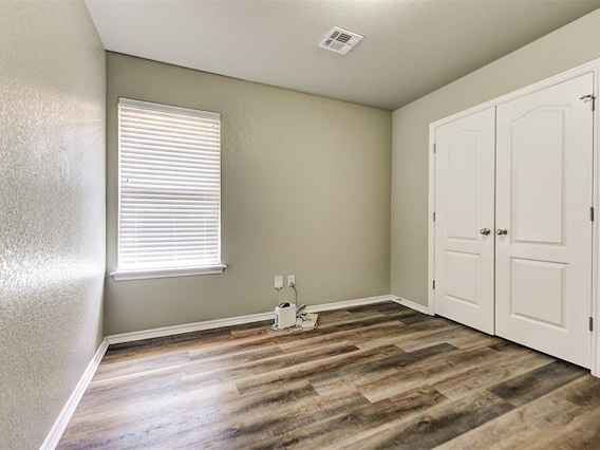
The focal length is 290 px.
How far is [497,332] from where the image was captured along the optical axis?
2.57 metres

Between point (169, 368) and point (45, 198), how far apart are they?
1.43m

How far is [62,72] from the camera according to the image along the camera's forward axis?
5.34 feet

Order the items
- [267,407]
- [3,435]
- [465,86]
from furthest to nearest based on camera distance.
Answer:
[465,86], [267,407], [3,435]

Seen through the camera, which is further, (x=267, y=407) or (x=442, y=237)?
(x=442, y=237)

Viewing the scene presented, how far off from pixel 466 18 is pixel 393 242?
2448 millimetres

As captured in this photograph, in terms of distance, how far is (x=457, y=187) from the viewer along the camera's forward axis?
115 inches

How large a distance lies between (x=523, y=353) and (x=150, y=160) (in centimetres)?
358

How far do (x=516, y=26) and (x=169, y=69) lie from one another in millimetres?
2908

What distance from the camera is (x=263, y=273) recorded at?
3.15 m

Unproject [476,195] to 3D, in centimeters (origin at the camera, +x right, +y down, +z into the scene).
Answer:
(171, -28, 275)

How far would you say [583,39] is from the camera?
6.49ft

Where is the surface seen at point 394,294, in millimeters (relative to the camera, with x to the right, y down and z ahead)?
(1258, 915, 3812)

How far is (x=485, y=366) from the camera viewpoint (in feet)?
6.89

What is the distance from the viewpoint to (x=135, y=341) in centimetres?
265

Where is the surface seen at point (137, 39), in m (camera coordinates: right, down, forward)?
(-1.30, -1.49, 2.41)

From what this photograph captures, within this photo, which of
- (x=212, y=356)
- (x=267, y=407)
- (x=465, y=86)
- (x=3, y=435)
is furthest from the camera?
(x=465, y=86)

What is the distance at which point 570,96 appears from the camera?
6.72ft

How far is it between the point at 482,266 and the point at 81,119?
3396 millimetres

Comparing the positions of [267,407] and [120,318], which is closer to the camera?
[267,407]

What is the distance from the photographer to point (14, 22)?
1171 millimetres

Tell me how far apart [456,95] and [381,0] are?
4.95 ft
